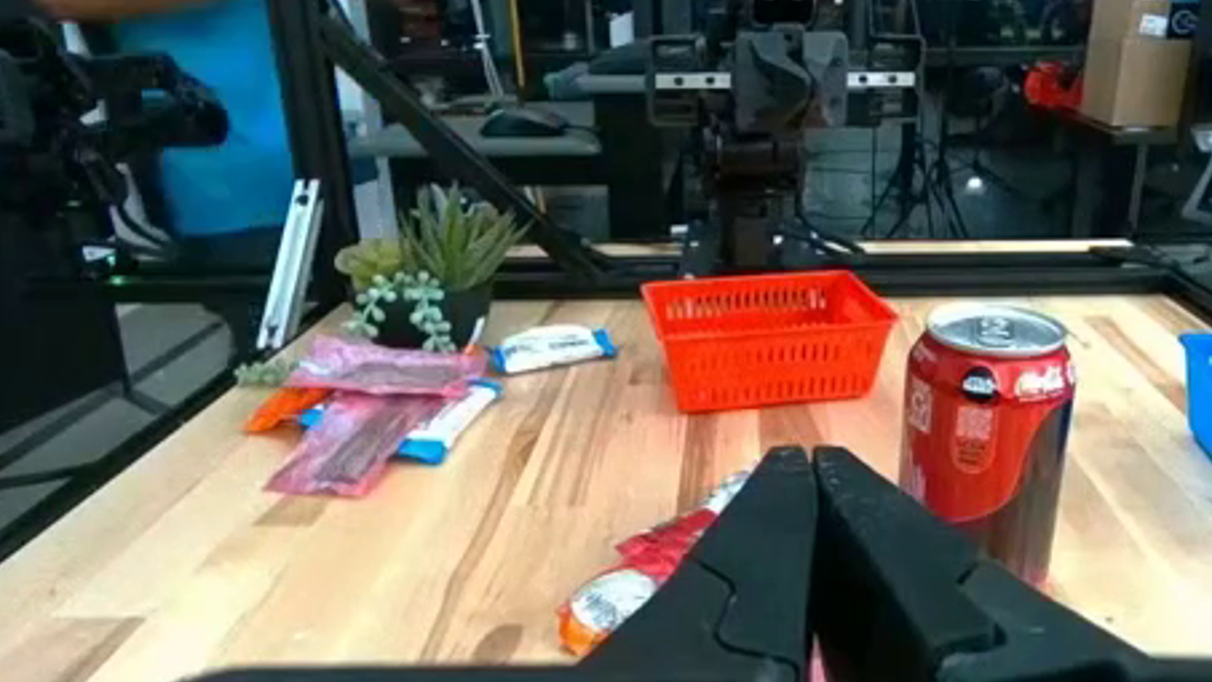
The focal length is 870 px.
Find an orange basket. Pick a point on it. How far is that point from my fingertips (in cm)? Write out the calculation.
Where the fingertips would meet: at (821, 482), depth ≈ 10.9 cm
Orange basket: at (769, 335), depth ≈ 53.1 cm
Ahead = object depth − fingertip depth = 53.1 − 10.9 = 42.2 cm
Right of the fingertips ≈ 0.9 cm
Down from the fingertips ≈ -1.8 cm
Distance = √(ahead² + right² + down²) = √(42.2² + 0.9² + (-1.8)²) = 42.2 cm
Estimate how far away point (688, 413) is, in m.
0.549
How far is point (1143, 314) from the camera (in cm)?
71.4
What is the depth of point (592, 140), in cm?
121.0
